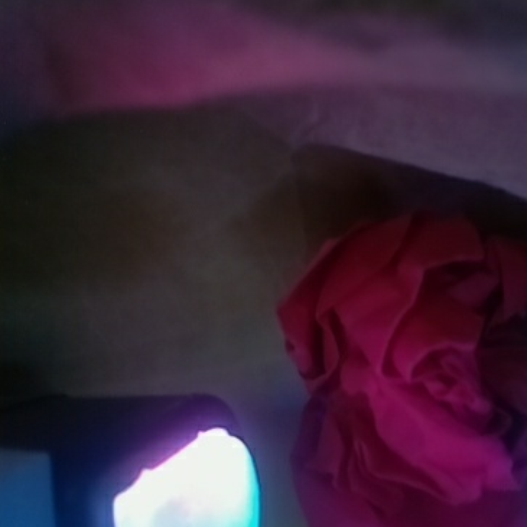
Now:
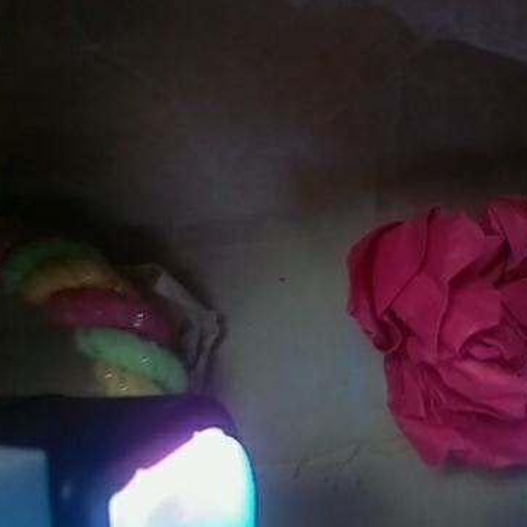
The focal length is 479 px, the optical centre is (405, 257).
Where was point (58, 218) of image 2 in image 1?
out of view
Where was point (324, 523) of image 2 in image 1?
out of view
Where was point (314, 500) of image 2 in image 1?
out of view
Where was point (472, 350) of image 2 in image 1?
moved
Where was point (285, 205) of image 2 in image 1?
[169, 340]
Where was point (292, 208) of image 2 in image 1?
[179, 342]
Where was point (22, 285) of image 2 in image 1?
out of view
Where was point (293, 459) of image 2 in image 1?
out of view
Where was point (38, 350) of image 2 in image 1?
out of view
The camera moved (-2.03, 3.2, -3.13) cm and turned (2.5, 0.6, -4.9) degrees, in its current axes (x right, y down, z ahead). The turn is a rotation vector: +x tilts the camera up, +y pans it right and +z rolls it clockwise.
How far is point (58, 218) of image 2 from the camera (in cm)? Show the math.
Same point in image 1: out of view, so can't triangulate
Depth ≈ 11.9 cm
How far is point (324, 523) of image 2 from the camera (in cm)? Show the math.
Same point in image 1: out of view, so can't triangulate
Depth ≈ 12.1 cm
